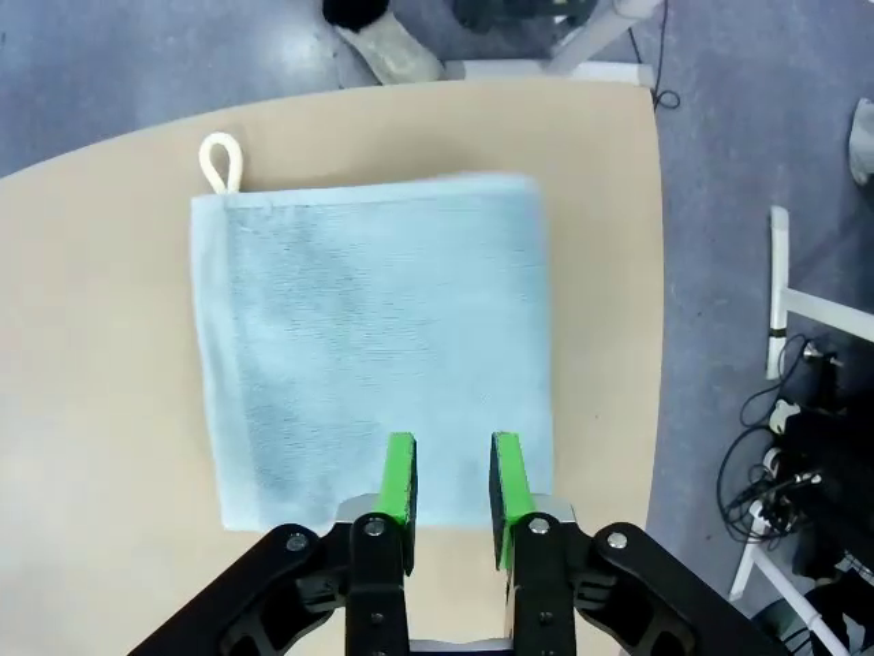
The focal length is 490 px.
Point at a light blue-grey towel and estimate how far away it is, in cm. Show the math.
Position in the image: (365, 313)
Edges: (203, 371), (549, 344)
Size in the image = √((549 - 203)² + (371 - 344)²) = 347 px
Actual size ≈ 17.2 cm
Depth = focal length × actual size / size in the image = 490 × 17.2 / 347 = 24.3 cm
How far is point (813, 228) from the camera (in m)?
1.158
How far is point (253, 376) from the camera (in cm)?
22.7
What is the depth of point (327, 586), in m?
0.091
